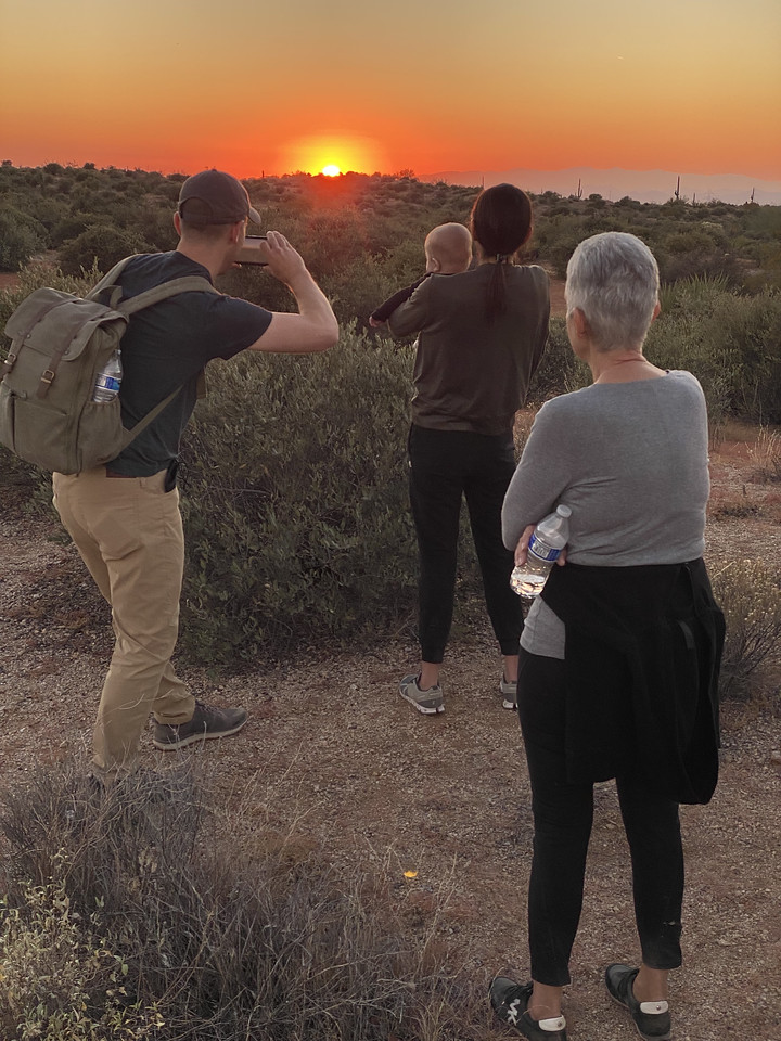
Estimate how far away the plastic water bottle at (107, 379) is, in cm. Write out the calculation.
Edge pixels: (117, 349), (105, 404)
Physical span ≈ 16.7 cm
Span in pixels = √((117 - 105)² + (404 - 349)²) = 56 px
Focal length ≈ 900 px
Distance from the camera = focal length · physical span / span in pixels = 900 · 16.7 / 56 = 268.4 cm
